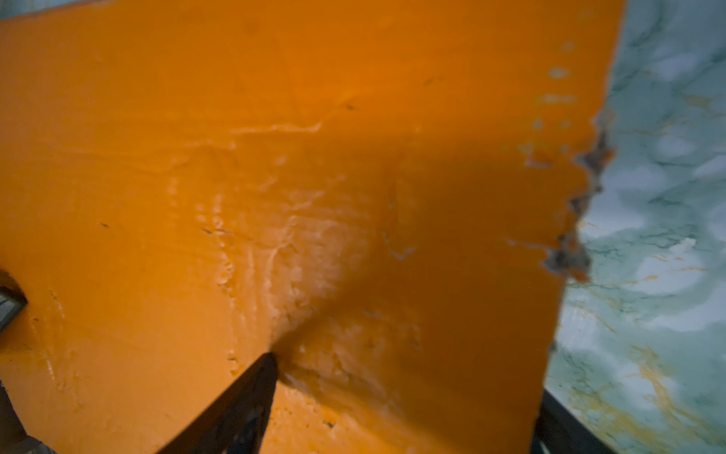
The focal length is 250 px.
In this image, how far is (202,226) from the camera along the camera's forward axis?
0.270 ft

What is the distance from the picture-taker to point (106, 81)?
8.8 centimetres

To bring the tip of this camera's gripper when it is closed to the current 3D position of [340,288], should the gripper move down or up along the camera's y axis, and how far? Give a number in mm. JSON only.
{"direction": "up", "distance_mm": 33}

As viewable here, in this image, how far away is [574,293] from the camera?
0.528ft

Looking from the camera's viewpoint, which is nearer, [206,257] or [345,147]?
[345,147]

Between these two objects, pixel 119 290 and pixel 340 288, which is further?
pixel 119 290

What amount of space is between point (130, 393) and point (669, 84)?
300 mm

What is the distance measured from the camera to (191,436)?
66mm

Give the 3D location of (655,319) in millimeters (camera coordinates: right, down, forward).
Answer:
(166, 54, 151)

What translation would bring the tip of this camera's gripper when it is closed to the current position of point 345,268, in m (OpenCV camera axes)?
(-0.009, -0.039, -0.025)

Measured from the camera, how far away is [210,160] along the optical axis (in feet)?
0.25

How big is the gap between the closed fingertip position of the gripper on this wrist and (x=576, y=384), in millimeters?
166

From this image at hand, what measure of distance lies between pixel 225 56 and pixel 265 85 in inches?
0.63

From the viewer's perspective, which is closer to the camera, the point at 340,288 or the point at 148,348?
the point at 340,288

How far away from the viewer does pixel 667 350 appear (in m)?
0.15

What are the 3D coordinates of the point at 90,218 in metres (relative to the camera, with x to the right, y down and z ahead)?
(-0.122, -0.002, 0.108)

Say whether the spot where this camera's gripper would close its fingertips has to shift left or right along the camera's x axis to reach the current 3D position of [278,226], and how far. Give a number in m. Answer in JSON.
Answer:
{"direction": "left", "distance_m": 0.029}

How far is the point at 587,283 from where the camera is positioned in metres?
0.16

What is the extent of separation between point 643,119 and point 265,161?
0.18m

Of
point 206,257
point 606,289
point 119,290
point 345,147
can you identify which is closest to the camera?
point 345,147

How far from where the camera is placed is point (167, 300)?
0.325 ft

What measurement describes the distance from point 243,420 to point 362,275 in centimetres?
6.4

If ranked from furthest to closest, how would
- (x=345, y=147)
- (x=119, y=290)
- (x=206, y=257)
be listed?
(x=119, y=290)
(x=206, y=257)
(x=345, y=147)

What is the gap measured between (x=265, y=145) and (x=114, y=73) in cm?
6.8

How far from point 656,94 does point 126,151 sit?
0.776ft

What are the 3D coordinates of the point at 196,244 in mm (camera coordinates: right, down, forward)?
(-61, 7, 85)

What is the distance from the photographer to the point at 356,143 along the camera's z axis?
60 mm
